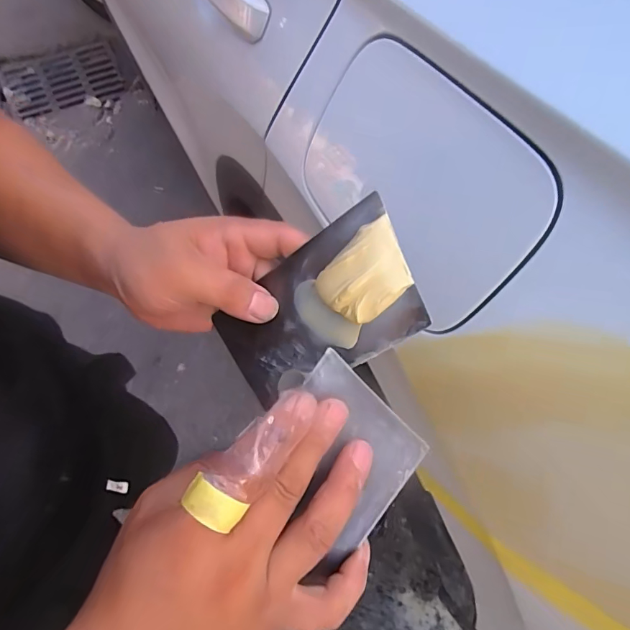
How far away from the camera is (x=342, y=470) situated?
0.726ft

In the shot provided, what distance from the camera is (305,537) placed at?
7.92 inches

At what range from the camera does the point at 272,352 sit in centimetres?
28.2

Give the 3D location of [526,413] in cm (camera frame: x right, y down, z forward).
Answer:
(14.4, 6.8, 30.7)

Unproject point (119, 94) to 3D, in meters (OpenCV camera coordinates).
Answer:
(-1.035, -1.169, 2.385)

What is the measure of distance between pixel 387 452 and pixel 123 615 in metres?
0.14

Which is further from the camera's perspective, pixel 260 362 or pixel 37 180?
pixel 37 180

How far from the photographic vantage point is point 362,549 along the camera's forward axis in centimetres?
23.7

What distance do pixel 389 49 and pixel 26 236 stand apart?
311 millimetres

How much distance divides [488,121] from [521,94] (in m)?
0.04

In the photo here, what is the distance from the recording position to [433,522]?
0.53 meters

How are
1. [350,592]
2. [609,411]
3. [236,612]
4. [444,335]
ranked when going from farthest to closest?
1. [444,335]
2. [609,411]
3. [350,592]
4. [236,612]

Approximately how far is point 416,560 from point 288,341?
43.18 inches

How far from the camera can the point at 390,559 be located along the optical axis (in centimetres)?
116.1

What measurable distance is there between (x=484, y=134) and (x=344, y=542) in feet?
0.92

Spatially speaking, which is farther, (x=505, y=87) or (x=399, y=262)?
(x=505, y=87)

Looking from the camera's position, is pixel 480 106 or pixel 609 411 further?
pixel 480 106

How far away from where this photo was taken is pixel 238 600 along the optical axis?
0.629 feet

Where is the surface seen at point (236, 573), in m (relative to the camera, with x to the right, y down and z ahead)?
(-0.033, 0.110, 0.191)

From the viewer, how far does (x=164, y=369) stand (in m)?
1.43

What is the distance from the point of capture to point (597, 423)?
273mm

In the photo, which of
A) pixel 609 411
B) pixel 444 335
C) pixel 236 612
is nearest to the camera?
pixel 236 612

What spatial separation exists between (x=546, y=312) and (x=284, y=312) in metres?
0.17
